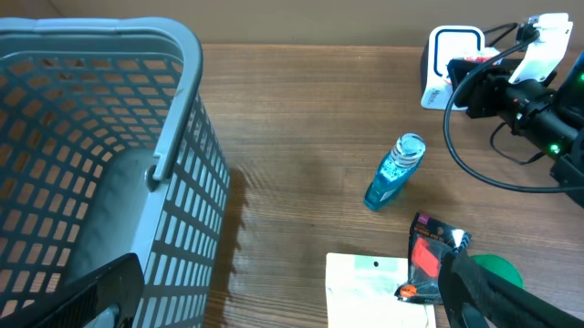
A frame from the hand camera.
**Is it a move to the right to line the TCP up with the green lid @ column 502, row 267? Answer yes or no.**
yes

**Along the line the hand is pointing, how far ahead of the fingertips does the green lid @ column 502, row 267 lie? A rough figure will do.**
~19 centimetres

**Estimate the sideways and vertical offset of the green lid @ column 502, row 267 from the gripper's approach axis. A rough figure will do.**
right by 25 centimetres, down by 19 centimetres

